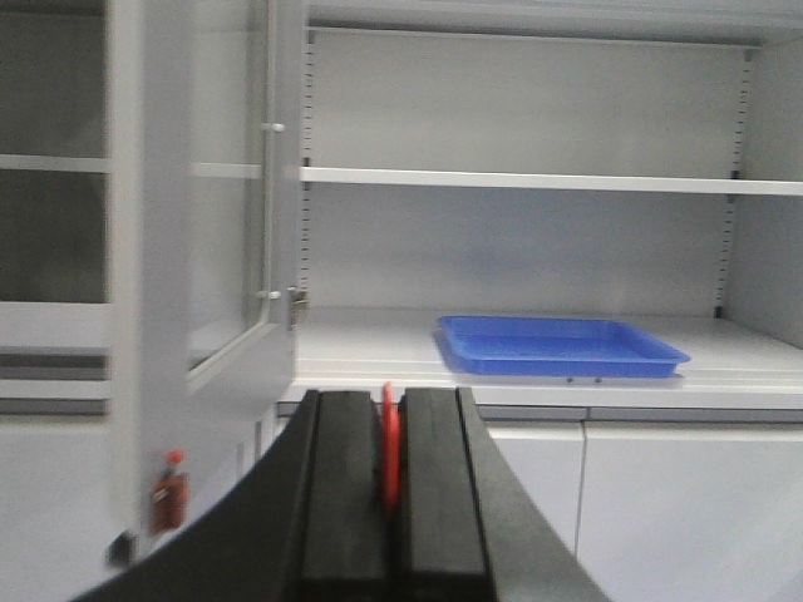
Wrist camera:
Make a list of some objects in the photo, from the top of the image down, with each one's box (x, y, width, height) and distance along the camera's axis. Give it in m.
white cabinet: [296, 1, 507, 408]; 1.244 m
blue plastic tray: [439, 316, 251, 62]; 0.999 m
white cabinet: [0, 416, 123, 186]; 0.782 m
white cabinet: [487, 421, 96, 130]; 0.849 m
white cabinet: [578, 423, 225, 179]; 0.867 m

